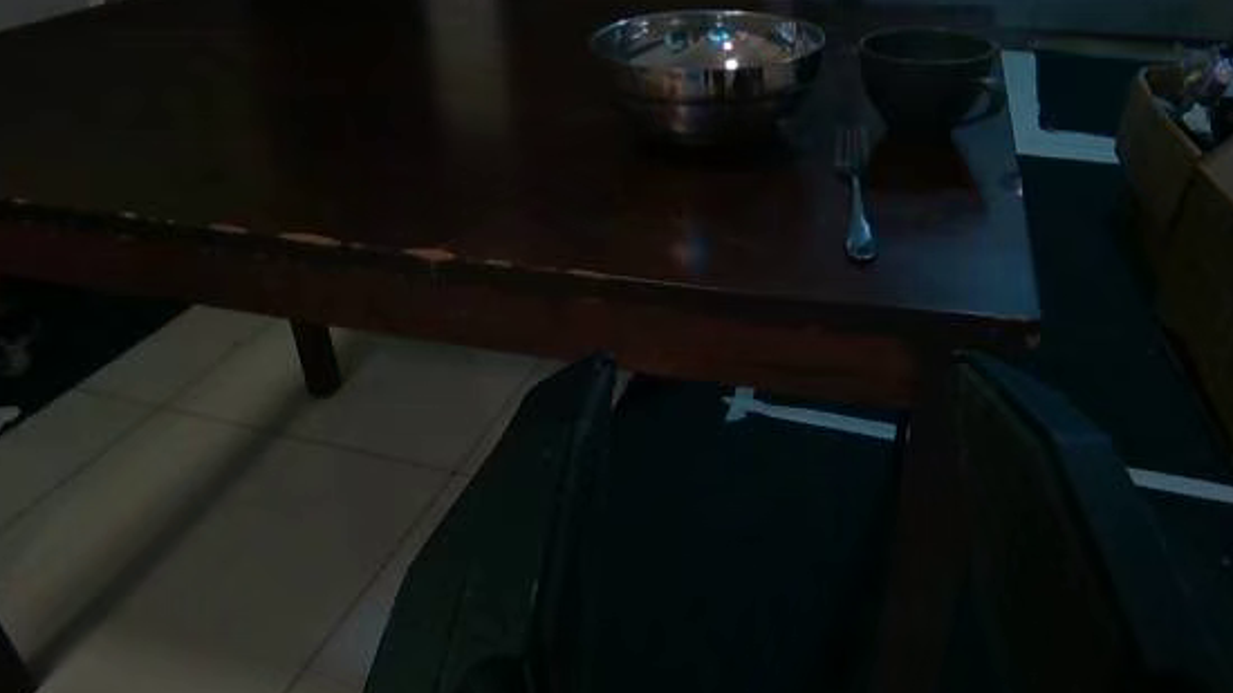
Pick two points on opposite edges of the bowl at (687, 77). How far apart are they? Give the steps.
Real span ≈ 13.1 cm
Opposite edges: (613, 77), (814, 77)
Span in the image = 814 − 613 = 201 px
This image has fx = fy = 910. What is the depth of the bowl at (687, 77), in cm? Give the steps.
Distance from the camera = focal length × real span ÷ span in the image = 910 × 13.1 ÷ 201 = 59.3 cm
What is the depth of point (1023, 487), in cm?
8.8
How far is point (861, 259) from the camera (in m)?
0.483
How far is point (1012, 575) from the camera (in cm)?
8.9
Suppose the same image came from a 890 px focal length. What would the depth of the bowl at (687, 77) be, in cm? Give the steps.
Distance from the camera = focal length × real span ÷ span in the image = 890 × 13.1 ÷ 201 = 58.0 cm
